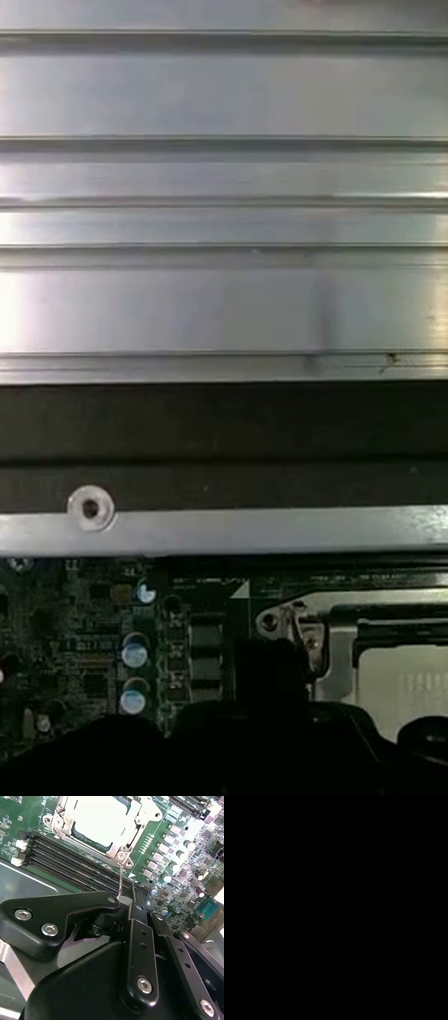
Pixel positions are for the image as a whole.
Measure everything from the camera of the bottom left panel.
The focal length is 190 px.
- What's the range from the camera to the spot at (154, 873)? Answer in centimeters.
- approx. 20.4 cm
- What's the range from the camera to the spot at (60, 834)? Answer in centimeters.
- approx. 19.1 cm
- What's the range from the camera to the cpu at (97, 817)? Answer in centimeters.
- approx. 17.4 cm
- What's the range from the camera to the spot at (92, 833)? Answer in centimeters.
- approx. 18.2 cm
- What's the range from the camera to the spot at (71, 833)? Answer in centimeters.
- approx. 18.5 cm
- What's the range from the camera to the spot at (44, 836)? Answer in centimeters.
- approx. 19.6 cm
